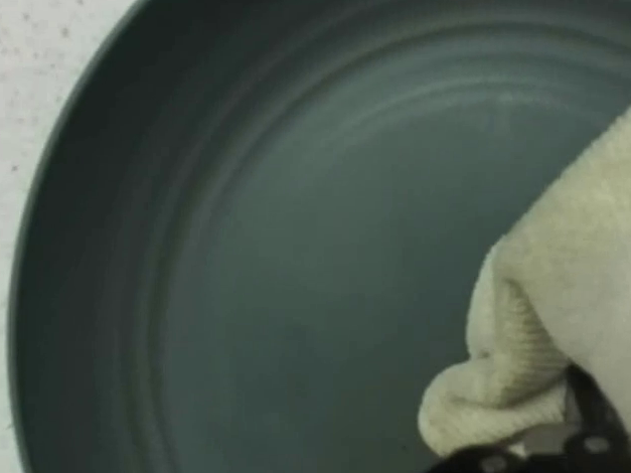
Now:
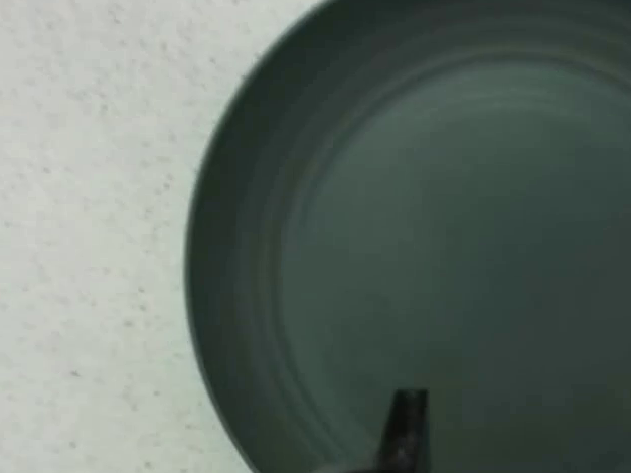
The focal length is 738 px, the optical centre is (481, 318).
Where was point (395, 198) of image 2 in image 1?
[277, 172]
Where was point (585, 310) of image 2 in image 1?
hidden
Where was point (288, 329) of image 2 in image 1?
[140, 371]
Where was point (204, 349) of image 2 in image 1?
[15, 408]
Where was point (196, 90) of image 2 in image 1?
[10, 60]
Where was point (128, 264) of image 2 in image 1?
out of view
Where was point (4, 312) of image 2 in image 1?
out of view
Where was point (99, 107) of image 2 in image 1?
out of view
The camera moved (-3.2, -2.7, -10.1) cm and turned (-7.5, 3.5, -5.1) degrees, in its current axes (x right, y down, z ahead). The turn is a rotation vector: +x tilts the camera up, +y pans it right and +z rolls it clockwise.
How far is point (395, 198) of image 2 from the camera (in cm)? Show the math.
In image 1: (277, 172)
Lens distortion: small
Corrected for the turn = (277, 172) rotated by (7.5, -3.5, 5.1) degrees = (238, 44)
Parallax in x = 238 - 395 = -157 px
Pixels from centre = 238 - 481 = -243 px
Depth = (focal length × move right - pixels from centre × move ahead) / parallax = (738 × (-3.2) - (-243) × (-10.1)) / (-157) = (-2361.6 - 2454.3) / (-157) = -4815.9 / (-157) = 30.7 cm
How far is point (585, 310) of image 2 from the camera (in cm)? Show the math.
In image 1: hidden, so can't triangulate
Estimated depth ≈ 30.4 cm
